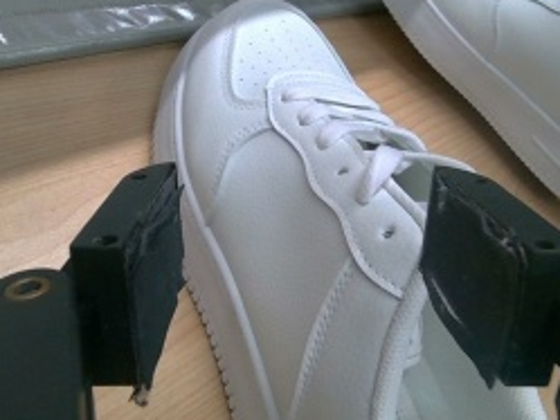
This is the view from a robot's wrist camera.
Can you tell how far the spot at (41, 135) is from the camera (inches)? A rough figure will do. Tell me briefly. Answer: Maybe 8 inches.
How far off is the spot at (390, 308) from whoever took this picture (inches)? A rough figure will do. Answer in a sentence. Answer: The depth is 5 inches.
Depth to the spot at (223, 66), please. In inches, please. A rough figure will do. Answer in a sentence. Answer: That's 8 inches.
